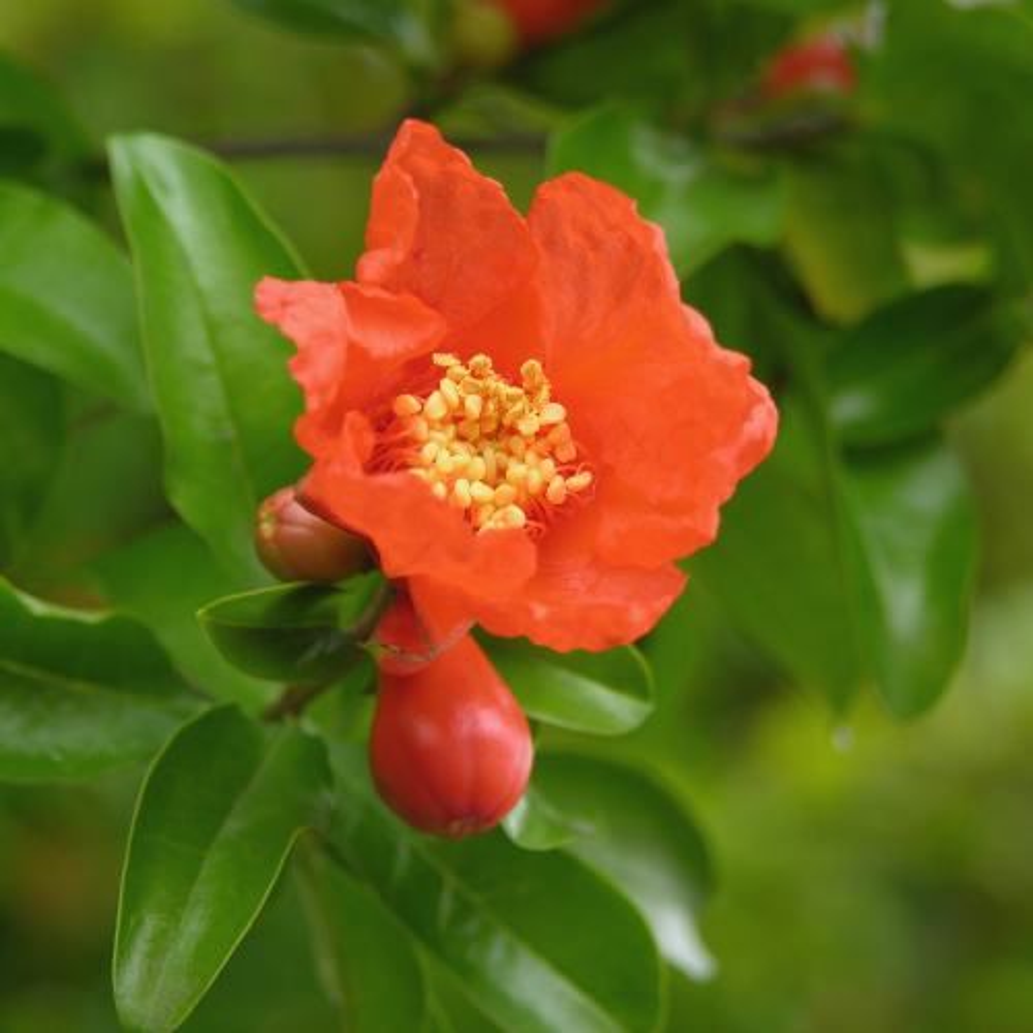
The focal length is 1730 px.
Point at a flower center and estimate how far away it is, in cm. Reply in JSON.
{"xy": [486, 445], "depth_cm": 19.4}
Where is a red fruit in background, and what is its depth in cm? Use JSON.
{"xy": [451, 744], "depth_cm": 17.9}
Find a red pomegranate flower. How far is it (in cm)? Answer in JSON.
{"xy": [517, 403], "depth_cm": 19.1}
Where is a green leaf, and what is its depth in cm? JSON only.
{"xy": [209, 341], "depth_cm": 20.8}
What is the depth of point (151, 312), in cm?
20.4
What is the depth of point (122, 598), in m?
0.253
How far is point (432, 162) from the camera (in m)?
0.183
